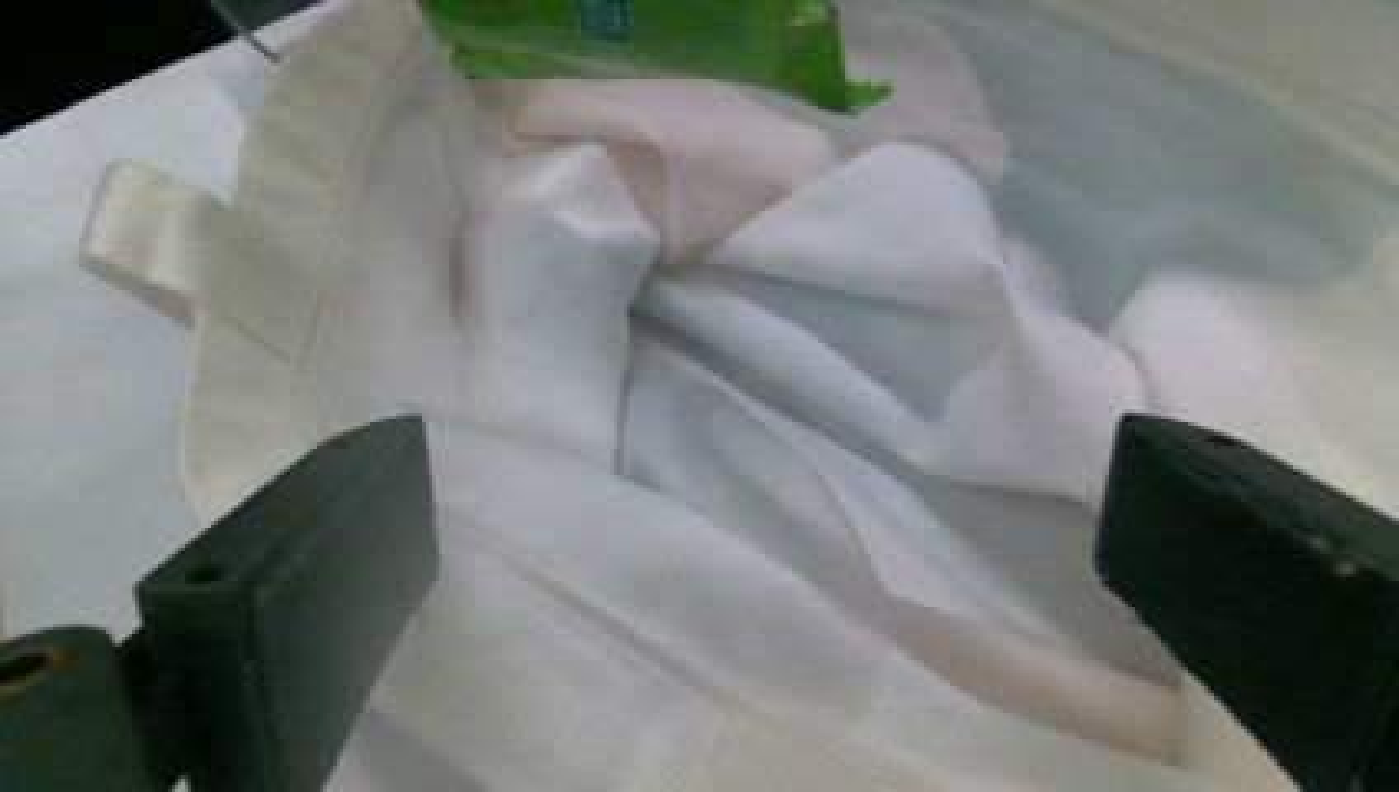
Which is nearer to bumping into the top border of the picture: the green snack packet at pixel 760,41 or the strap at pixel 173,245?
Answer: the green snack packet
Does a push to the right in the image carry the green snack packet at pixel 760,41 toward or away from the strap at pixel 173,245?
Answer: away from
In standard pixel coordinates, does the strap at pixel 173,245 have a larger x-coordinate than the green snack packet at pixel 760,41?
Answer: no
